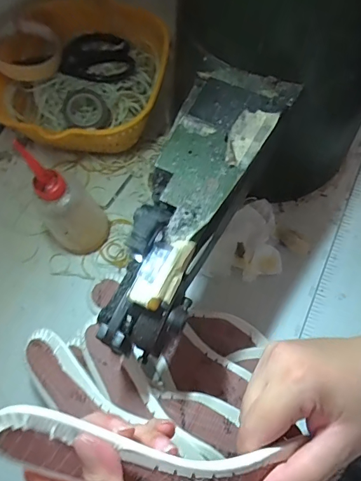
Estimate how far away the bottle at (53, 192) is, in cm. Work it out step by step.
Edge pixels: (14, 142), (100, 247)
Real size ≈ 14.4 cm
Apparent size = sqrt((100 - 14)^2 + (247 - 142)^2) = 136 px
Focal length ≈ 410 px
Distance from the camera = focal length * real size / apparent size = 410 * 14.4 / 136 = 43.4 cm
